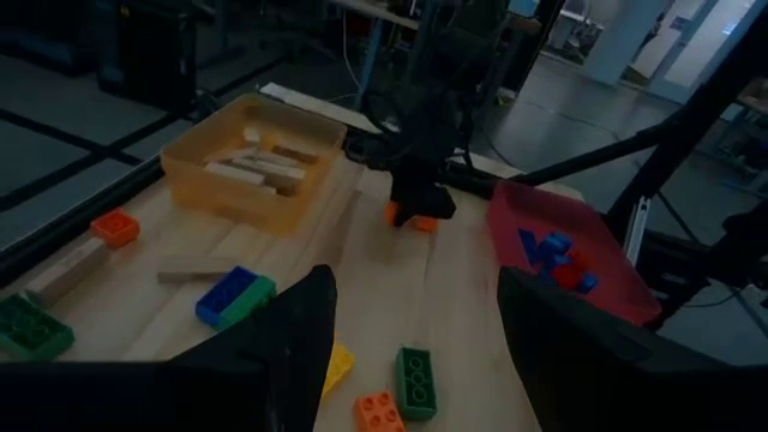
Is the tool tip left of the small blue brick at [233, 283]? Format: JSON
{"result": false}
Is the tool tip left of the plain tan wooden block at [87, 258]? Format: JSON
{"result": false}
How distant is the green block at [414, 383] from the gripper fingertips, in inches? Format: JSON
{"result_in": 11.6}
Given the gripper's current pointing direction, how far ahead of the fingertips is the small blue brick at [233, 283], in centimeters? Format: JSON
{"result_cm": 25.5}
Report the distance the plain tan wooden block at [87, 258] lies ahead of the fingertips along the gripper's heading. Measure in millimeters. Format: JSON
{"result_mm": 244}
